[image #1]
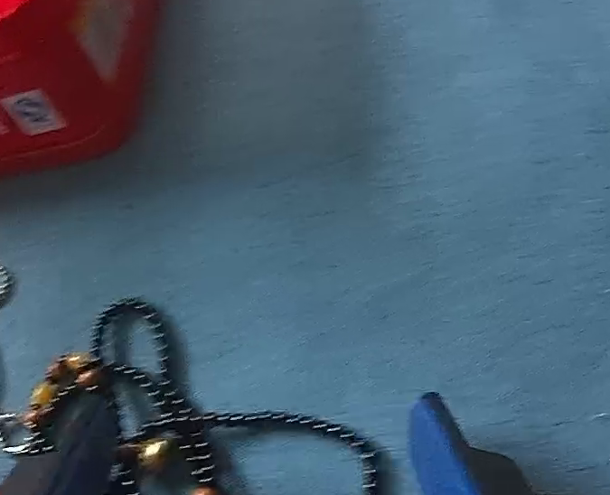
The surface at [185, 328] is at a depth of 154 millimetres.
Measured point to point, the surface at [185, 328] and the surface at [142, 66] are 107 millimetres apart.
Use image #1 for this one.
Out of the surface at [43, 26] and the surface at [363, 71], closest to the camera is the surface at [43, 26].
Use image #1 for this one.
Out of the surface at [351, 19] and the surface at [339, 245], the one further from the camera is the surface at [351, 19].
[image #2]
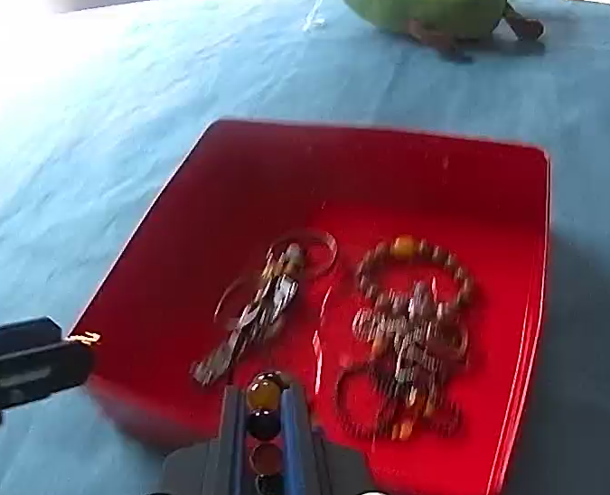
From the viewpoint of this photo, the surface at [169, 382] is 344 millimetres away.
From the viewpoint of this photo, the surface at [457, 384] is 309 millimetres away.
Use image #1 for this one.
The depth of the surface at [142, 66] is 198 millimetres.
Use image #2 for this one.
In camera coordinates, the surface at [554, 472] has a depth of 263 millimetres.
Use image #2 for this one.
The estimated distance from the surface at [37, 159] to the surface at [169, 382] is 349 millimetres.
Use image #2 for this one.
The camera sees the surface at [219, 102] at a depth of 547 millimetres.
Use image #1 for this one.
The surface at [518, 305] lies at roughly 143 millimetres from the camera.
